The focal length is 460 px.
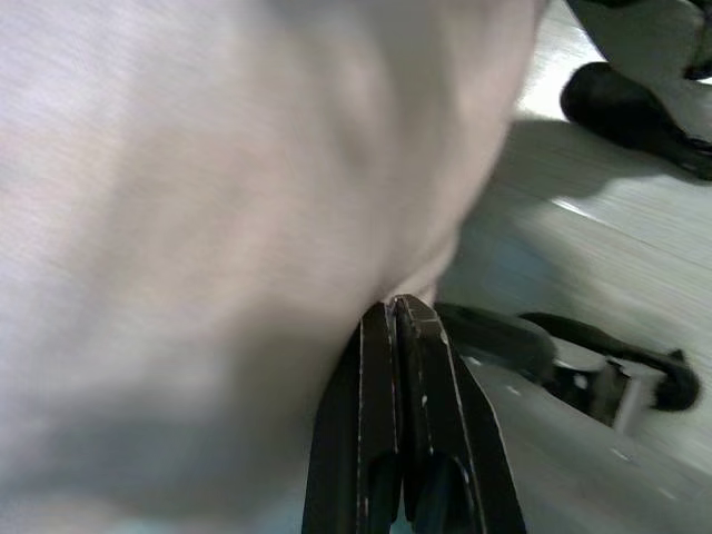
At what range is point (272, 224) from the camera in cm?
7.1

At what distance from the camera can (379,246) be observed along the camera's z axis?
0.09 metres

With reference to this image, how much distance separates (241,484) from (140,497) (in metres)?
0.02

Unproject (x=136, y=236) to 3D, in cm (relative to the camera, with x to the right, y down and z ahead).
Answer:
(-3.1, -0.4, 6.3)

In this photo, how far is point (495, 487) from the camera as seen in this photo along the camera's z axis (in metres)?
0.06

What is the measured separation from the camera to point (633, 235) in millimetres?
533

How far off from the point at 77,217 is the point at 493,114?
0.09 m

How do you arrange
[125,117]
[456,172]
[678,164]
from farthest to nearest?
[678,164], [456,172], [125,117]

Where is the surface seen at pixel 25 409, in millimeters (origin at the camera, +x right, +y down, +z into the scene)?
(-48, 20, 64)

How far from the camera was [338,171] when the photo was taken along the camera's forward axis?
0.07 m

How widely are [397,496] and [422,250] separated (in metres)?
0.05

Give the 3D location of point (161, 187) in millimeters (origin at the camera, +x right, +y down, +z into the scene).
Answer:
(-28, -11, 63)

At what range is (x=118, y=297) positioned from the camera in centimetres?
6.4

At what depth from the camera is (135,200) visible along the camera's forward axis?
6.2 centimetres

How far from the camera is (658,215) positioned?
52.4cm

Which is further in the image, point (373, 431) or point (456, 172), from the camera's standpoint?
point (456, 172)

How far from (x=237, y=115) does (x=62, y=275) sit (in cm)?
3.2

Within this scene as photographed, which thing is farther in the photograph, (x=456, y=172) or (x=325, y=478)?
(x=456, y=172)

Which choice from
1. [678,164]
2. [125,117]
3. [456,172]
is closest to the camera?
[125,117]

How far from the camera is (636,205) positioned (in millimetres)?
531

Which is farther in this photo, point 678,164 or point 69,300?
point 678,164
